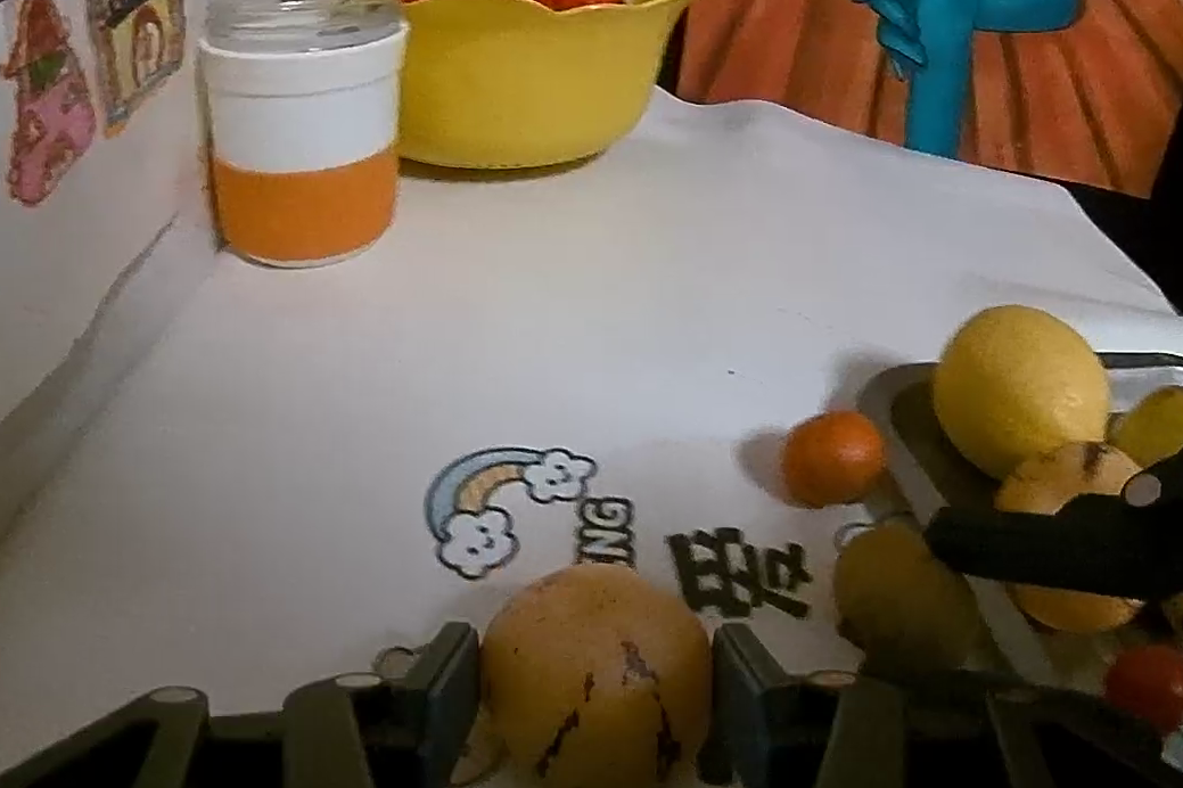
1. Edge to edge, how wide is the small orange fruit at [831, 458]? Roughly is fine. Tell me briefly.
Probably around 3 centimetres.
2. Which is the closer of the two, the yellow bowl at [530, 89] or the yellow lemon at [1019, 391]? Tell me briefly.
Should be the yellow lemon.
3. depth from camera for the orange-and-white cup at [302, 152]
Roughly is fine. Tell me briefly.
Somewhere near 29 centimetres.
4. Which one is more in the foreground, the olive fruit at [904, 601] or the small orange fruit at [831, 458]? Answer in a sentence.
The olive fruit is in front.
